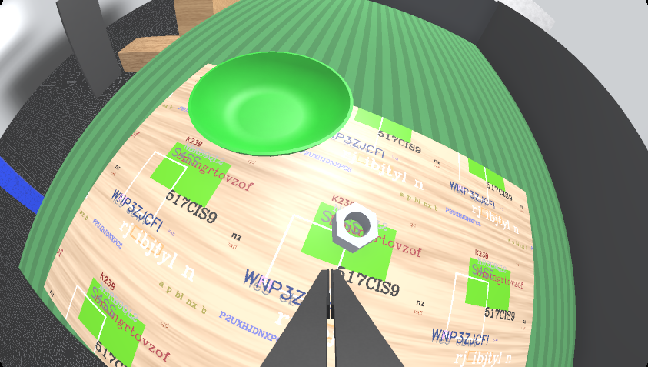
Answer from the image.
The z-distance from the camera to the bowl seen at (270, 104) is twenty-four centimetres.
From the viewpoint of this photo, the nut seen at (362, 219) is eighteen centimetres away.
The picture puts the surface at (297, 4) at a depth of forty-six centimetres.
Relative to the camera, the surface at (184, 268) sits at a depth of fourteen centimetres.
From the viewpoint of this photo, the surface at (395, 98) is twenty-nine centimetres away.
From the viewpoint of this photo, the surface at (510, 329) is fifteen centimetres away.
